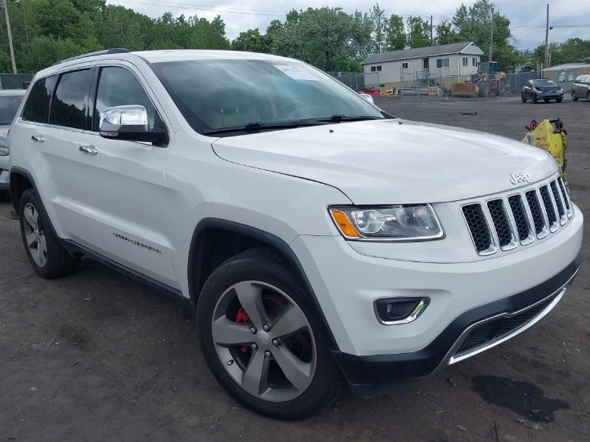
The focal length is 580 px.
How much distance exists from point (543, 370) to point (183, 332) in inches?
90.2

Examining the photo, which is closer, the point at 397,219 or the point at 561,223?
the point at 397,219

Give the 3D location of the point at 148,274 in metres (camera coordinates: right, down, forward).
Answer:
(-0.91, 0.33, 3.61)

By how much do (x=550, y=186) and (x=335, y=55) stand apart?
65.5 meters

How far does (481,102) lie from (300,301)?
129 ft

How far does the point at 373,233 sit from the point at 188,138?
1.27 m

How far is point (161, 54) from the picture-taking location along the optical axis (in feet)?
12.7

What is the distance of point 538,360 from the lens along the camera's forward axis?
11.4 feet

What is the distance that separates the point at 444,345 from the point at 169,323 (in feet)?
7.71

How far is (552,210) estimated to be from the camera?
3.00m

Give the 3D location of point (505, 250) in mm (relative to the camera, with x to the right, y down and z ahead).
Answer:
(920, 128, 2564)

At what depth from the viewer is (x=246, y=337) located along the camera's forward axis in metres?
2.91

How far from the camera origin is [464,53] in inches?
2544

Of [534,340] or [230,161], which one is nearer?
[230,161]

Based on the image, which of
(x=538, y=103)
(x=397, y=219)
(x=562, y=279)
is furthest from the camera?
(x=538, y=103)

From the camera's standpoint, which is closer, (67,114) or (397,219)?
(397,219)

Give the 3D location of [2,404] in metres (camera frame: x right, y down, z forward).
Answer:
(-1.60, 1.01, 3.20)

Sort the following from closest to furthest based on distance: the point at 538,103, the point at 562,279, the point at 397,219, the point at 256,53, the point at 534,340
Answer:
1. the point at 397,219
2. the point at 562,279
3. the point at 534,340
4. the point at 256,53
5. the point at 538,103

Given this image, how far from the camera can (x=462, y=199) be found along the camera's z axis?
2472 mm

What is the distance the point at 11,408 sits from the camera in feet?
10.4

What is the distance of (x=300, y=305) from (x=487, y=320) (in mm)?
791

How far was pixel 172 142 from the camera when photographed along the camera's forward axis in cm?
322

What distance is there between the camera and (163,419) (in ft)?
9.91
